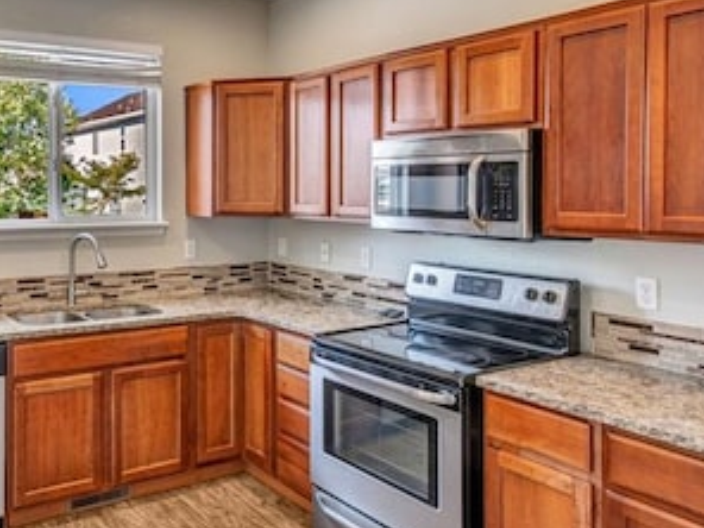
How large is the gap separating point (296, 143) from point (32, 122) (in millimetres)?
1482

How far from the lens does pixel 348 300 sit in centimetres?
413

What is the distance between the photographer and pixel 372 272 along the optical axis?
4004mm

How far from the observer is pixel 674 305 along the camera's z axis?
2.86m

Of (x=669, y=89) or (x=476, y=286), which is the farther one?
(x=476, y=286)

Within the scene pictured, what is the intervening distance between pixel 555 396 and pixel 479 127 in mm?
1112

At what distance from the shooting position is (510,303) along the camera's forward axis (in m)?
3.23

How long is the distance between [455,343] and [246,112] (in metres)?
1.82

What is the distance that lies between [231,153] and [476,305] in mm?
1650

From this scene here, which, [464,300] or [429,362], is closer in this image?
[429,362]

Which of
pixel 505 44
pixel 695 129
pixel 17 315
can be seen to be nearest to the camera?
pixel 695 129

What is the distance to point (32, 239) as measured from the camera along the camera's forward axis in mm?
3638

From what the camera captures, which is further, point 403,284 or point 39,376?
point 403,284

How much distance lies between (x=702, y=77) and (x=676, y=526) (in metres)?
1.30

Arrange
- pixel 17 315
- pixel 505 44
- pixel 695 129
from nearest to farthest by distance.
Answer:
pixel 695 129 < pixel 505 44 < pixel 17 315

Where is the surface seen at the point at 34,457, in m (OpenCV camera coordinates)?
(-1.49, 0.92, 3.14)

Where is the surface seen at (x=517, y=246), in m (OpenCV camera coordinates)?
(0.68, -0.08, 3.34)

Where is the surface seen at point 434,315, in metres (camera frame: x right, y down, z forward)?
(0.35, 0.24, 3.53)

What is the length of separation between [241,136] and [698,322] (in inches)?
94.6

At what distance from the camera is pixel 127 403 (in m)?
3.45

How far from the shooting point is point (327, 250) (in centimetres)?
429

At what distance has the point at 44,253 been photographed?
369cm

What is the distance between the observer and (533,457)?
8.25 feet
